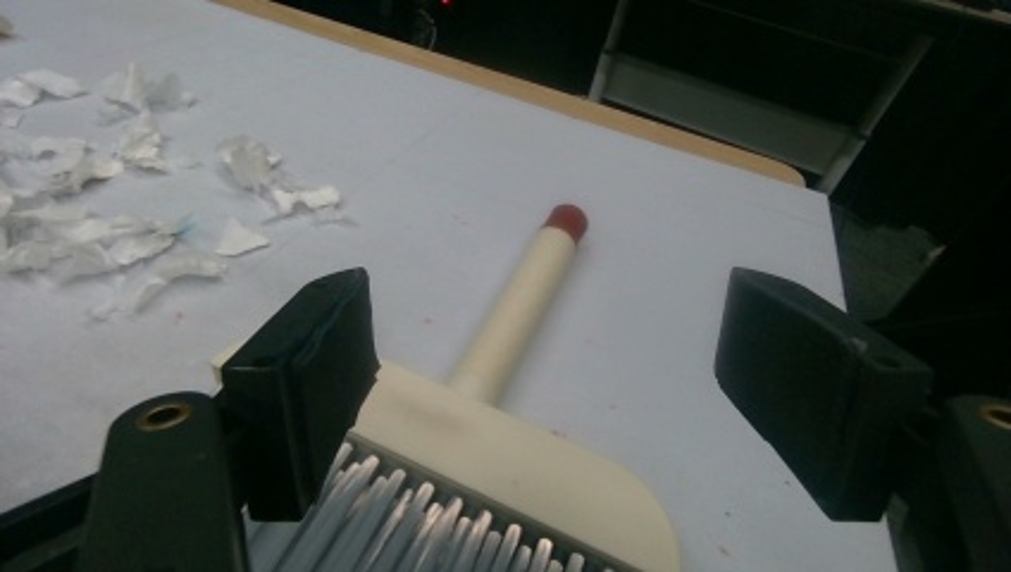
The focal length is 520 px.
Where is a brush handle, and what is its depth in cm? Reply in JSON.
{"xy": [485, 365], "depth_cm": 20.7}
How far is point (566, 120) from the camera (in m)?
0.416
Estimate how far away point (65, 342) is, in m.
0.193
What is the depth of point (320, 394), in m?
0.074
